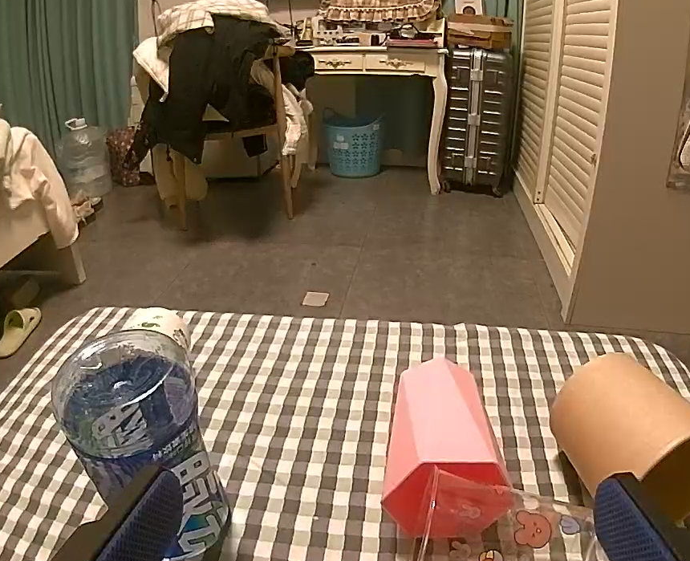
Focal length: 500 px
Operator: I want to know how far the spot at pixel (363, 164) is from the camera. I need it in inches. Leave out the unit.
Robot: 101.4
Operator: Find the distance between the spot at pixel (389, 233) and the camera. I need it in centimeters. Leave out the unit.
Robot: 193.9
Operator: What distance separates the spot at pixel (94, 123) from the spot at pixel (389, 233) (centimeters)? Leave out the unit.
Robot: 244.5
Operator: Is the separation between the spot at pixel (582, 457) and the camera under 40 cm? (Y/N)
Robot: Y.
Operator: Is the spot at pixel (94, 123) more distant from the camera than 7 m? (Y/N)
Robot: N.
